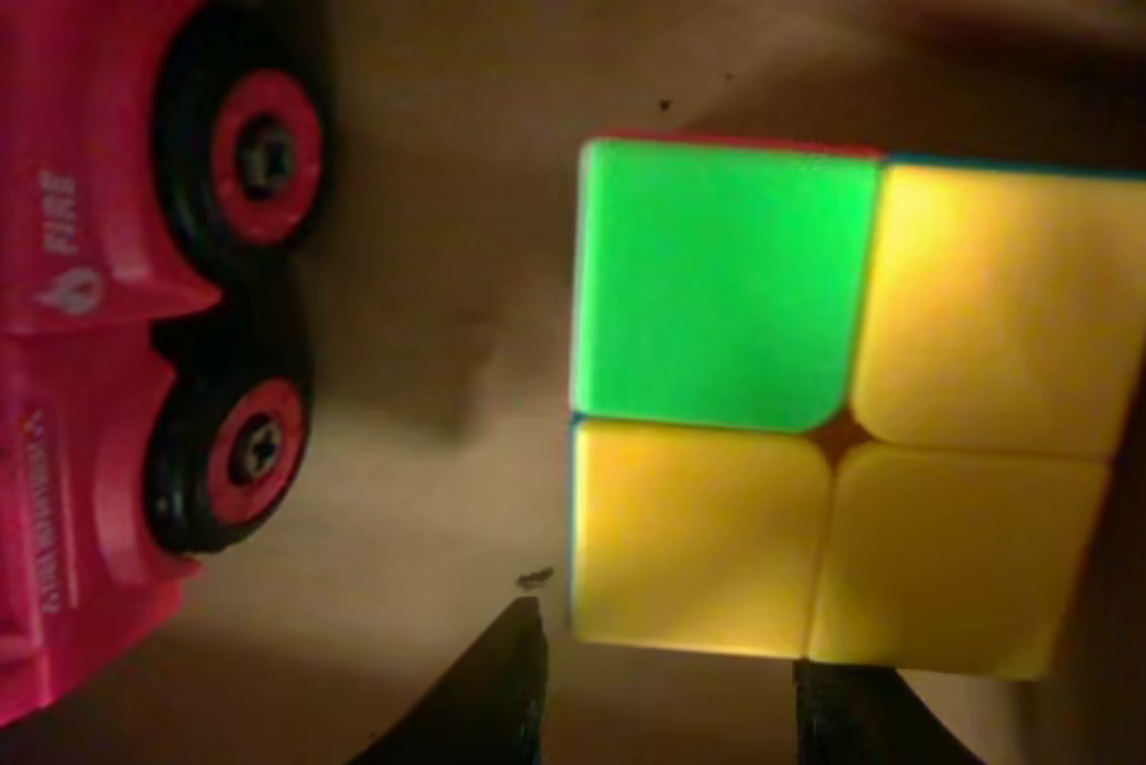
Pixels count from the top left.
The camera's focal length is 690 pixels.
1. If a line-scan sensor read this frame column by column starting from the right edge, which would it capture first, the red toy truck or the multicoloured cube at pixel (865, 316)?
The multicoloured cube.
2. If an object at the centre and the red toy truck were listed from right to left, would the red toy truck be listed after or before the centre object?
After.
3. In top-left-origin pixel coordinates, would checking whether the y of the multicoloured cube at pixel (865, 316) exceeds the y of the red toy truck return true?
Yes.
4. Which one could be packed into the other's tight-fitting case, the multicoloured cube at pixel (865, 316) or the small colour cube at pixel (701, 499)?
The small colour cube.
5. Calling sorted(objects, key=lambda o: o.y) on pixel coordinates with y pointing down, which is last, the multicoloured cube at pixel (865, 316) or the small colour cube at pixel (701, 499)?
The small colour cube.
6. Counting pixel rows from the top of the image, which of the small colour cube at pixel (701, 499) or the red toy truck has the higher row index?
The small colour cube.
